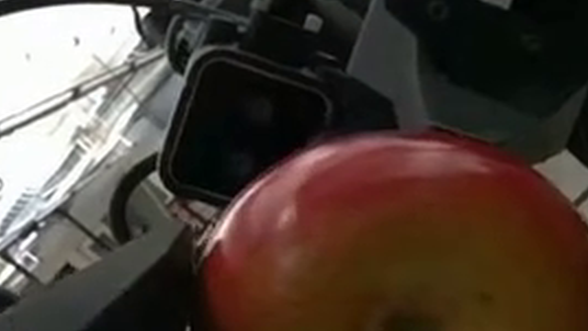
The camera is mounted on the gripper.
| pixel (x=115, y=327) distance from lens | 8cm |
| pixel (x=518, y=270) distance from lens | 9cm |
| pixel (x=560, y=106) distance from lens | 18cm |
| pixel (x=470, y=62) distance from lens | 18cm |
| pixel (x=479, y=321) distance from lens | 9cm |
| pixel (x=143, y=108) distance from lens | 525cm |
